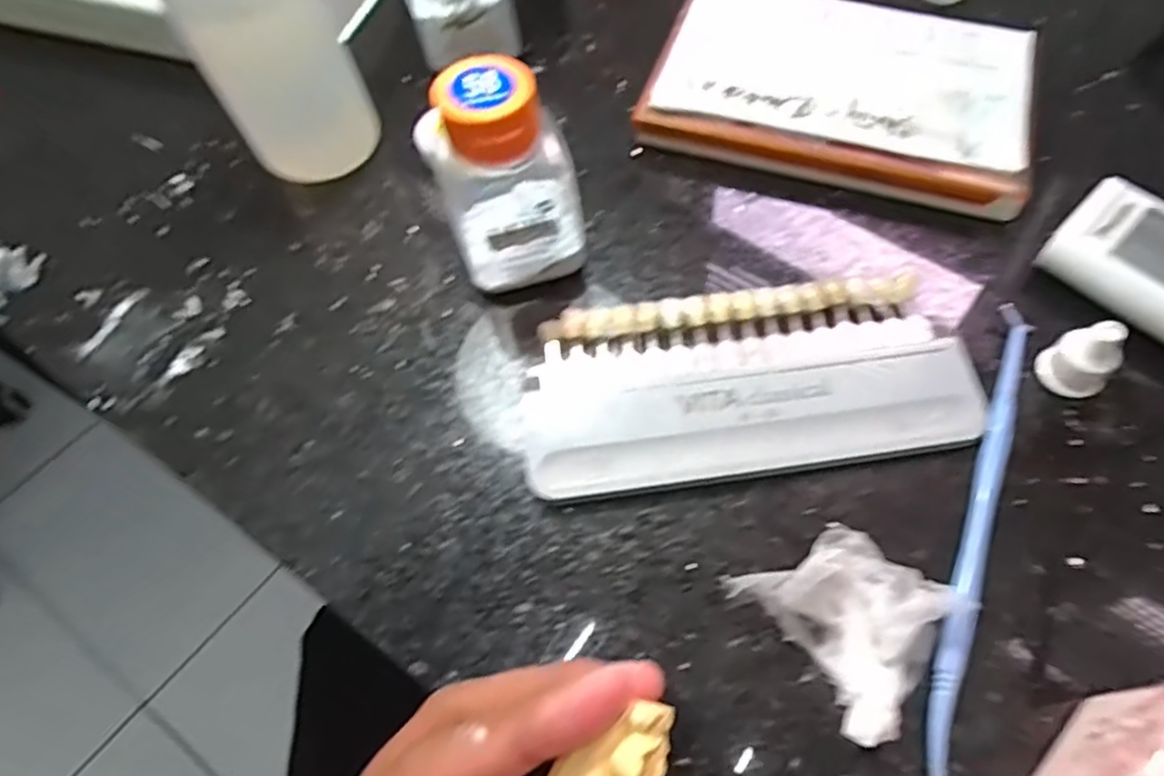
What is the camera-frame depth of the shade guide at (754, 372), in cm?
23.5
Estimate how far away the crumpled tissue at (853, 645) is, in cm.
19.8
